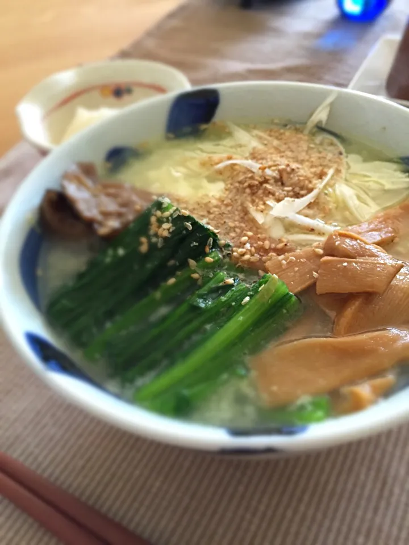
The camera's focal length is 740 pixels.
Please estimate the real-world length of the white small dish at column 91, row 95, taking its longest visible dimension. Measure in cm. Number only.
10.5
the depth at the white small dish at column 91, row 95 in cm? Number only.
48.5
